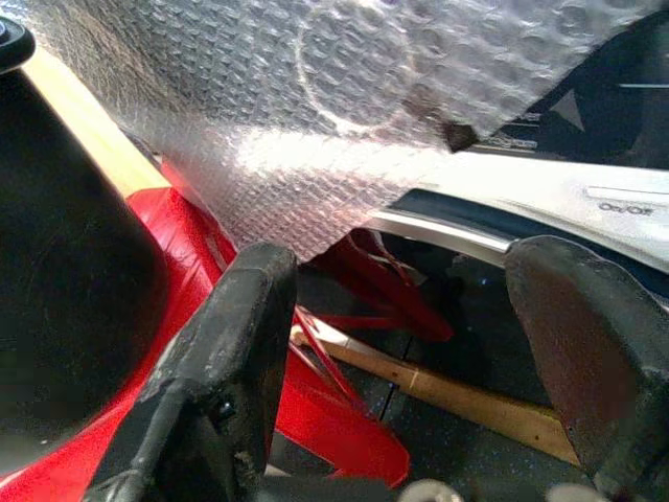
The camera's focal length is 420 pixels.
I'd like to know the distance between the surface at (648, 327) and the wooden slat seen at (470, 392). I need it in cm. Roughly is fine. Approximately 72 cm.
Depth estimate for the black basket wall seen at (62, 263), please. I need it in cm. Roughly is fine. I'd estimate 26 cm.
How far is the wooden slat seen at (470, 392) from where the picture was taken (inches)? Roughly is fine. The depth is 28 in.
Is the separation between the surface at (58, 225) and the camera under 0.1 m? no
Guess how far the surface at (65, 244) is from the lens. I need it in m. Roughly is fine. Close to 0.26 m.
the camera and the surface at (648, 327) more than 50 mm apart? yes
